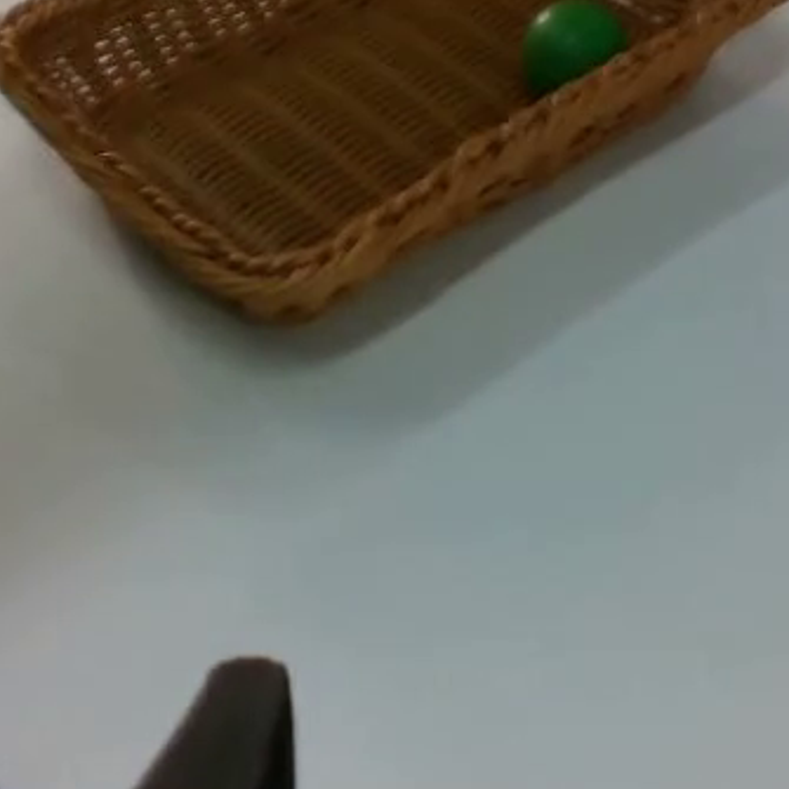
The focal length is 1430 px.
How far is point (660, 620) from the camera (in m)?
0.444
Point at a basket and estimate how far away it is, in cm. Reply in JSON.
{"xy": [288, 88], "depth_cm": 61.5}
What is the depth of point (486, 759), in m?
0.415
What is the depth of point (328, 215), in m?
0.559
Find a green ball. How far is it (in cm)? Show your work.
Pixel: (575, 36)
Edge pixels: (524, 61), (612, 17)
Size in the image = √((612 - 524)² + (61 - 17)²) = 98 px
Real size ≈ 3.9 cm
Distance = focal length × real size / size in the image = 1430 × 3.9 / 98 = 56.9 cm
